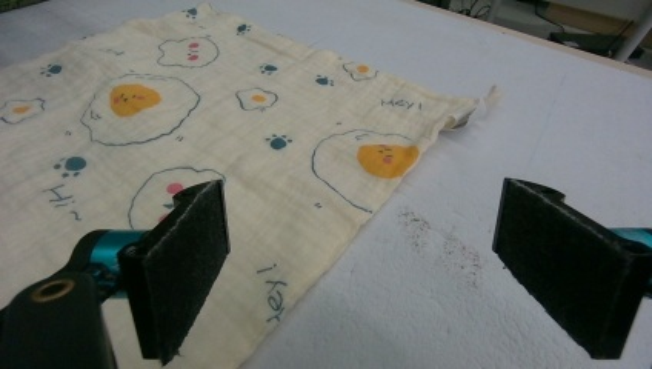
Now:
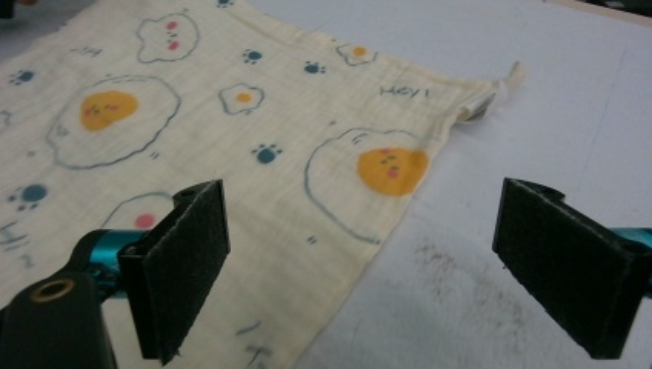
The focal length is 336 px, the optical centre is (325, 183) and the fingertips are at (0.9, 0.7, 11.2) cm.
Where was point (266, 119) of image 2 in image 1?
[279, 115]
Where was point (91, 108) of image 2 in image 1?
[119, 96]
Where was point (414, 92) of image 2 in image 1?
[409, 105]
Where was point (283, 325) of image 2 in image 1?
[295, 266]
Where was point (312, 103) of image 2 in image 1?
[322, 108]
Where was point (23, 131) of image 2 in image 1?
[59, 114]
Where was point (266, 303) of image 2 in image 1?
[281, 250]
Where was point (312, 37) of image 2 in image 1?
[322, 55]
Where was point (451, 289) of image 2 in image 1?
[426, 243]
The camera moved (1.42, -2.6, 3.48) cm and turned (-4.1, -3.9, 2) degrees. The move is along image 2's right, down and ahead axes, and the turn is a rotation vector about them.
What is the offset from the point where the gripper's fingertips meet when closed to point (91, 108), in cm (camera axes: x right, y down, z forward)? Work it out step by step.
Match in image 1: (119, 96)
Lens distortion: small
Corrected for the turn = (119, 96) rotated by (4.1, 3.9, -2) degrees = (142, 81)
Shift in x = 142 - 91 = 51 px
Pixels from centre = 142 - 325 = -183 px
Depth = (focal length * move right - pixels from centre * move ahead) / shift = (336 * 1.42 - (-183) * 3.48) / 51 = (477.12 - (-636.84)) / 51 = 1113.96 / 51 = 21.8 cm
Right of the camera: about -15.4 cm
Down from the camera: about -5.0 cm
From the fingertips = (right, down, depth) - fingertips = (-15.4, -5.0, 21.8) - (0.9, 0.7, 11.2) = (-16.3, -5.7, 10.6) cm
Is that point where the fingertips would close? no
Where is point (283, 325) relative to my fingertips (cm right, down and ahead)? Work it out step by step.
Match in image 1: (295, 266)
Lens distortion: small
Corrected for the turn = (295, 266) rotated by (4.1, 3.9, -2) degrees = (321, 241)
Shift in y = 241 - 325 = -84 px
Pixels from centre = 241 - 183 = 58 px
Depth = (focal length * move down - pixels from centre * move ahead) / shift = (336 * (-2.6) - 58 * 3.48) / (-84) = (-873.6 - 201.84) / (-84) = -1075.44 / (-84) = 12.8 cm
Right of the camera = (x - centre x) * depth / focal length = (283 - 325) * 12.8 / 336 = -1.6 cm
Down from the camera = (y - centre y) * depth / focal length = (325 - 183) * 12.8 / 336 = 5.4 cm
From the fingertips = (right, down, depth) - fingertips = (-1.6, 5.4, 12.8) - (0.9, 0.7, 11.2) = (-2.5, 4.7, 1.6) cm
Is that point where the fingertips would close? no
